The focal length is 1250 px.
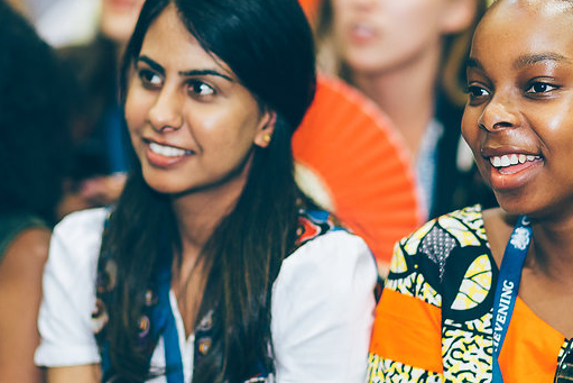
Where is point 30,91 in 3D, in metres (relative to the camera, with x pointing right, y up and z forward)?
(-0.59, 0.23, 2.91)

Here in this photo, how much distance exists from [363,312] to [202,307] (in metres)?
0.31

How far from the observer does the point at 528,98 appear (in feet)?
6.78

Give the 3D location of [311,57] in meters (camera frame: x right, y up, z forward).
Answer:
(0.05, 0.27, 2.51)

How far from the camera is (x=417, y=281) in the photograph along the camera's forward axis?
2248mm

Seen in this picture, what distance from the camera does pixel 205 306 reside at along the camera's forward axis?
2.36m

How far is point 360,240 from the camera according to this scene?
2.39 m

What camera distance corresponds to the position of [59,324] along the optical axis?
8.03ft

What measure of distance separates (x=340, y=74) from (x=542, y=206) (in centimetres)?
193

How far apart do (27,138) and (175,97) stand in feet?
2.01

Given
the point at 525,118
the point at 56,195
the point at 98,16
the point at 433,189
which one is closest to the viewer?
the point at 525,118

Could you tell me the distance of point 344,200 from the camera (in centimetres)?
307

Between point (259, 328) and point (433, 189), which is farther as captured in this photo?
point (433, 189)

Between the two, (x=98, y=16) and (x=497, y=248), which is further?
(x=98, y=16)

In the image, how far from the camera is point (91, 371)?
7.97ft

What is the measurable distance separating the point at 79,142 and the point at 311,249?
63.5 inches

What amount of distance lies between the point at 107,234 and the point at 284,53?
19.9 inches

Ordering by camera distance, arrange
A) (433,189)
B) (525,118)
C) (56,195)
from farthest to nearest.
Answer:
(433,189) > (56,195) > (525,118)

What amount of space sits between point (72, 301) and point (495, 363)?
84 centimetres

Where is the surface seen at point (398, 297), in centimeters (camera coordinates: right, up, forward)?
(20, -19, 226)

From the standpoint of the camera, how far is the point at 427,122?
378 centimetres

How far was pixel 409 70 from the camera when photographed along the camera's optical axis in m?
3.83

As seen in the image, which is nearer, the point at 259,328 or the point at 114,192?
the point at 259,328
